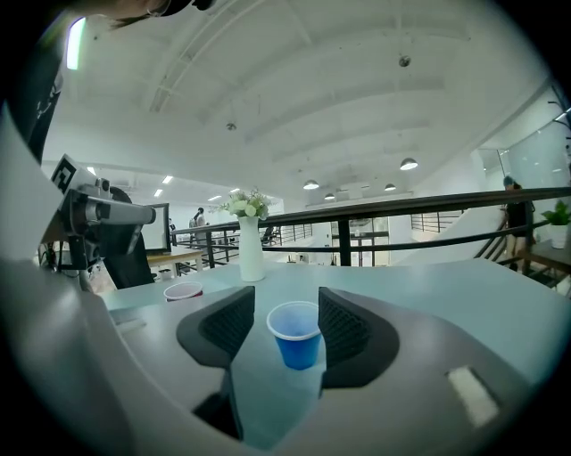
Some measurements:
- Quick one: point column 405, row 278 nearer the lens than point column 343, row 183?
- yep
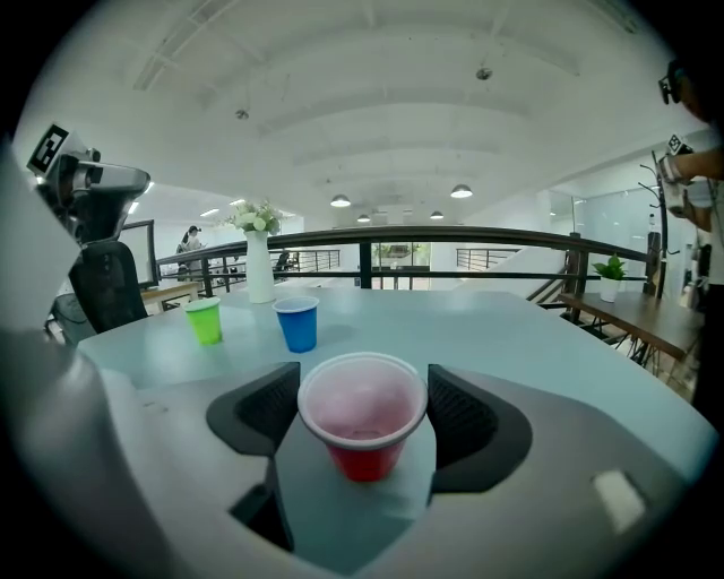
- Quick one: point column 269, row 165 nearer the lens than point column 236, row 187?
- nope
